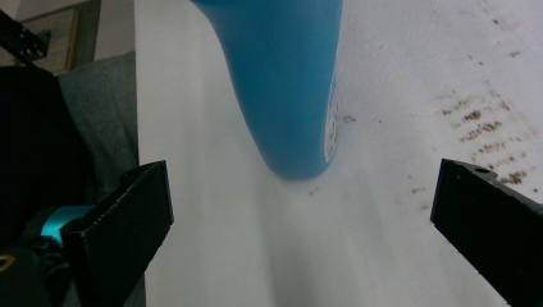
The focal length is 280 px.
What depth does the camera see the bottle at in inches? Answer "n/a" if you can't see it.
4.1 inches
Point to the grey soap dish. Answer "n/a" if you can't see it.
n/a
